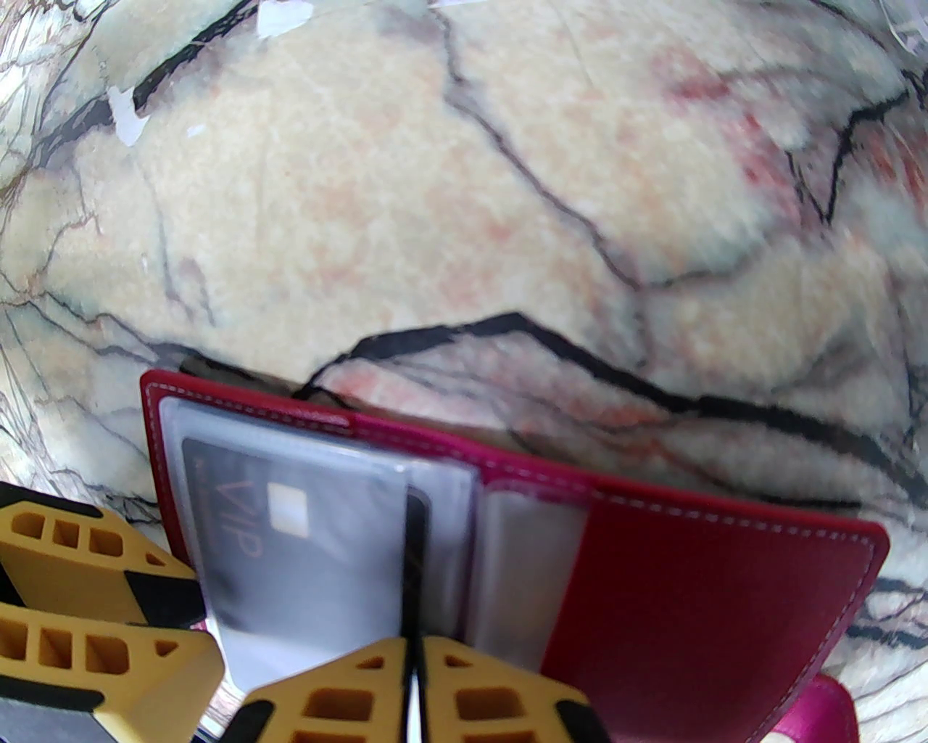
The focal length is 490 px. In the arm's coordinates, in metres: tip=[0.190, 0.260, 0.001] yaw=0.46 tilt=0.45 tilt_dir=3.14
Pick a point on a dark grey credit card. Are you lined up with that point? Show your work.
Dark grey credit card: at (312, 551)
Where the gripper would land: (430, 617)
Error right in the image ~ -0.023 m
Error up in the image ~ 0.015 m
Image right, in the arm's axes = (cos(yaw), sin(yaw)) = (cos(0.46), sin(0.46)) = (0.896, 0.444)
Image up, in the arm's axes = (-sin(yaw), cos(yaw)) = (-0.444, 0.896)
Move = error right * image right + error up * image up = -0.023 * (0.896, 0.444) + 0.015 * (-0.444, 0.896) = (-0.027, 0.003) m
Goal = tip + move = (0.190, 0.260) + (-0.027, 0.003) = (0.163, 0.263) m
Length of the move = sqrt((-0.027)**2 + 0.003**2) = 0.027 m
Lined up (within 0.02 m)? 0.027 >= 0.02, so no
